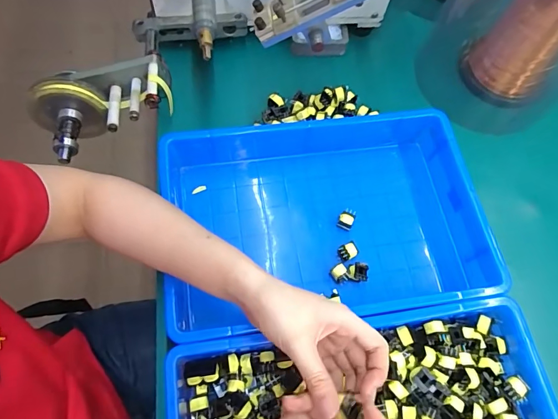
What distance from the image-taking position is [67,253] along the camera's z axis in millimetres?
1323

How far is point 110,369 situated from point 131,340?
4.3 cm

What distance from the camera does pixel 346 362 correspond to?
0.337 meters

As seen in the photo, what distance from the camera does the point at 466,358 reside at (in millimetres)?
406

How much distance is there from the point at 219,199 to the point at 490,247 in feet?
1.080

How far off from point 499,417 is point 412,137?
1.142ft

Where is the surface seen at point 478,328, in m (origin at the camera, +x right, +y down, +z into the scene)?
(0.216, 0.129, 0.421)

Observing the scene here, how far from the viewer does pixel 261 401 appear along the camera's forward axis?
371mm

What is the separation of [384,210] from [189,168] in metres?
0.264

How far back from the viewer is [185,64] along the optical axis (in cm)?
61.7

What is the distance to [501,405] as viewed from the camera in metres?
0.390

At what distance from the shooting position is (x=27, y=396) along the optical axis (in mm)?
298

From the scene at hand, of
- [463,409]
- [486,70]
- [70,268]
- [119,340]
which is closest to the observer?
[463,409]

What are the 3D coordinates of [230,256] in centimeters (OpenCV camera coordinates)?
(-4.3, 4.1, 34.0)

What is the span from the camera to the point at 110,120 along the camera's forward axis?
0.507 metres

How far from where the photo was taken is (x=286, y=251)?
1.568ft

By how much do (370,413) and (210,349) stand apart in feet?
0.531

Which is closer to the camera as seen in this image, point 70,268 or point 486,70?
point 486,70

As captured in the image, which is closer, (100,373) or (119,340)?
(100,373)

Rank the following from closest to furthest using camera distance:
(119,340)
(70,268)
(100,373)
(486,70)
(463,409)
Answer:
(463,409) < (100,373) < (119,340) < (486,70) < (70,268)

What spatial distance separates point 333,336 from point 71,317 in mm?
436

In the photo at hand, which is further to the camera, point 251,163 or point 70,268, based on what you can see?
point 70,268

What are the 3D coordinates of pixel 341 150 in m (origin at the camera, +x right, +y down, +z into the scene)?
(0.088, -0.082, 0.539)
